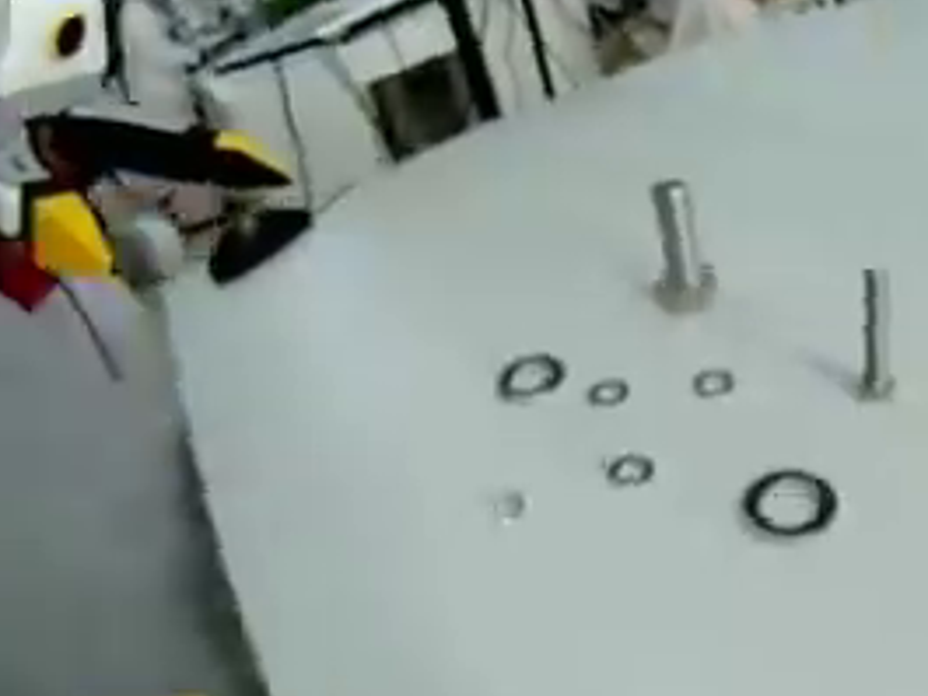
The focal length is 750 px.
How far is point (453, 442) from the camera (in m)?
0.341
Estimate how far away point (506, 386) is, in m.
0.367
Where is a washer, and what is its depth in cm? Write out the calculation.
Position in the image: (793, 498)
Opposite edges: (740, 505), (838, 505)
Apparent size = 838 − 740 = 98 px
True size ≈ 3.6 cm
Distance from the camera = focal length × true size / apparent size = 750 × 3.6 / 98 = 27.6 cm
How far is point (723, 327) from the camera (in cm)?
36.2
